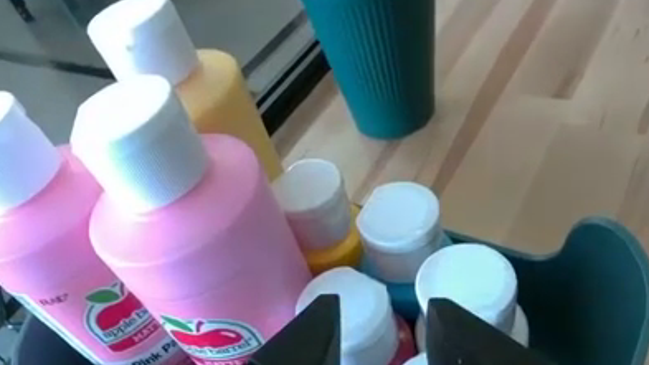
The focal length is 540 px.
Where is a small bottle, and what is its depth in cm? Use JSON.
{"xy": [192, 235], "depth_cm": 13.0}
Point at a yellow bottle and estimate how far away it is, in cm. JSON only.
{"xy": [321, 213], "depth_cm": 18.3}
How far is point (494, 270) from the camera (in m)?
0.144
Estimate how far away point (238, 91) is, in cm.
18.2
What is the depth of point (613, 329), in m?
0.174
